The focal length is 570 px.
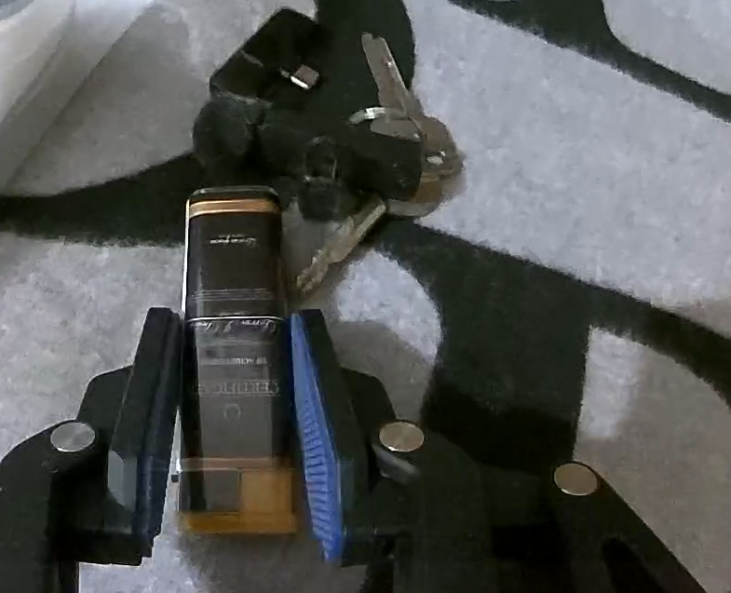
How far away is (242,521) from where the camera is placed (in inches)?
4.12

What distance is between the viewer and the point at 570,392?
0.14 meters

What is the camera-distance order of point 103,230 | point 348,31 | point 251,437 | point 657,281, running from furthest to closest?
point 348,31
point 657,281
point 103,230
point 251,437

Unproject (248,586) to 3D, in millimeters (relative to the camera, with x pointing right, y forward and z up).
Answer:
(-21, 109, -62)

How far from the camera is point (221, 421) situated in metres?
0.11

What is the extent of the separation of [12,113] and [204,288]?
7.7 cm

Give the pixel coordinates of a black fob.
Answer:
[338,141]

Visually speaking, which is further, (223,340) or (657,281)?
(657,281)

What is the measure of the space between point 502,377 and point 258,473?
64 mm

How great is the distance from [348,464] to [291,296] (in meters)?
0.07

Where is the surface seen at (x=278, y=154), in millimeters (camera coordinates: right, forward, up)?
(-22, 143, 36)

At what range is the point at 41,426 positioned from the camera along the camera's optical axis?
0.11 metres

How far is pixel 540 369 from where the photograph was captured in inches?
5.58

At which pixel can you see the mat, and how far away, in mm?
(664, 224), 170 mm

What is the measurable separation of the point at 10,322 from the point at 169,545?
0.217ft

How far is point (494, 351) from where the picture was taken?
0.466 feet

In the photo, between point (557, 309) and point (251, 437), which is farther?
point (557, 309)

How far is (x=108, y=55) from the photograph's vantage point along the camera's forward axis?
16.2cm

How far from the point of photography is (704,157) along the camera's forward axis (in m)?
0.19
